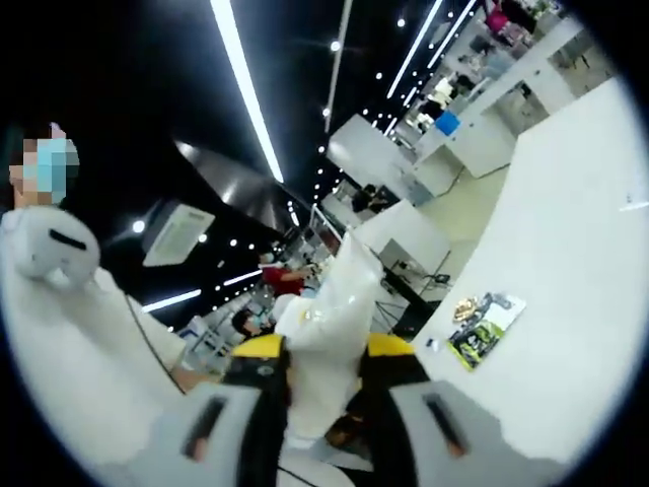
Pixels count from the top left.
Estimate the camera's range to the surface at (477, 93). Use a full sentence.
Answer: The estimated depth of the surface at (477, 93) from the camera is 289 cm.
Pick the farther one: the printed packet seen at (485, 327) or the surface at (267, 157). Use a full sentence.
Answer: When the printed packet seen at (485, 327) and the surface at (267, 157) are compared by camera distance, the farther is the surface at (267, 157).
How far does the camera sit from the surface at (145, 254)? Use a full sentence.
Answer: The photo places the surface at (145, 254) at a depth of 188 cm.
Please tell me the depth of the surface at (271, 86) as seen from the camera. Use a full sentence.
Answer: The camera is separated from the surface at (271, 86) by 214 cm.
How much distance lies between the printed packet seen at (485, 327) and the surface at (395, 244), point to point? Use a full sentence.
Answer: The direct distance between the printed packet seen at (485, 327) and the surface at (395, 244) works out to 166 cm.
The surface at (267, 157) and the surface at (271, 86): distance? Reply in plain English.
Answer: Straight-line distance, the surface at (267, 157) to the surface at (271, 86): 114 cm.
